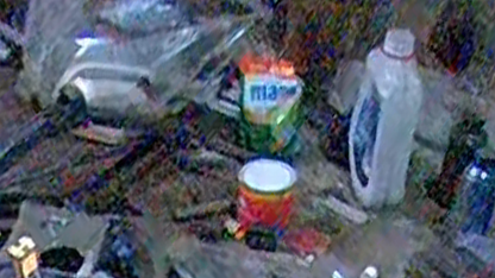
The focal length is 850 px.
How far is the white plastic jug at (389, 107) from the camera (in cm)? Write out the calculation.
Edges: (402, 28), (367, 207)
True size ≈ 24.4 cm
Size in the image = √((402 - 367)² + (207 - 28)²) = 182 px
Distance = focal length × true size / size in the image = 850 × 24.4 / 182 = 114.0 cm
